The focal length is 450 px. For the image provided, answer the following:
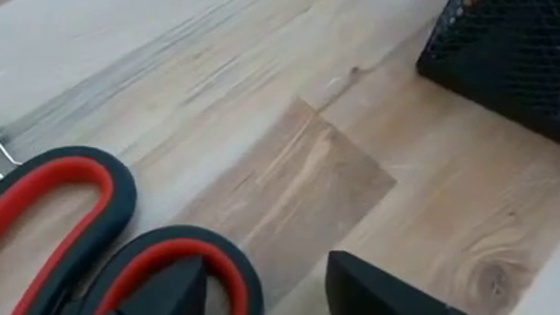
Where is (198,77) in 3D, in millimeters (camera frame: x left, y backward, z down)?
(21, -115, -20)

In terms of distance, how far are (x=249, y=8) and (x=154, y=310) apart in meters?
0.094

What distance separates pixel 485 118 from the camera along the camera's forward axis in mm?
129

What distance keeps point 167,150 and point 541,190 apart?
9.1 centimetres

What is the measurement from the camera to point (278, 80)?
120 mm

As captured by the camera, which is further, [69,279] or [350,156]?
[350,156]

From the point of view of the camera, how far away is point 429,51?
0.133 m

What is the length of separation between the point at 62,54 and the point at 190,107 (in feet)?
0.124

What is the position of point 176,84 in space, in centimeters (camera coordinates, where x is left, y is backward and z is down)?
(2.7, -11.4, -1.9)

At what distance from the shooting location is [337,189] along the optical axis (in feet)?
0.350

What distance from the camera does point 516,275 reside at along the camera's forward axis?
4.06 inches

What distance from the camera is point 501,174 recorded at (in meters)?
0.116

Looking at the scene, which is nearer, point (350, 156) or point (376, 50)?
point (350, 156)

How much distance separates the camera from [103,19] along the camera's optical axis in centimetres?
12.1

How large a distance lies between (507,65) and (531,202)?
0.040 metres

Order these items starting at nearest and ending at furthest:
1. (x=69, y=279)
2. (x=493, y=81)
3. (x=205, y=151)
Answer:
(x=69, y=279) → (x=205, y=151) → (x=493, y=81)

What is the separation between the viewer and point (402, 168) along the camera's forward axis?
115mm

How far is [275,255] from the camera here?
9.6cm

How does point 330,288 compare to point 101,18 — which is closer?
point 330,288

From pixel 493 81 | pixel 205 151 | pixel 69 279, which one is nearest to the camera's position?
pixel 69 279

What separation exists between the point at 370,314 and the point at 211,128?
56 millimetres

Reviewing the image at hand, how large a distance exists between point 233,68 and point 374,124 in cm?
4.0

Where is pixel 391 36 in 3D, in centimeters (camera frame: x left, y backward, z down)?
(-3.2, -13.9, -3.5)
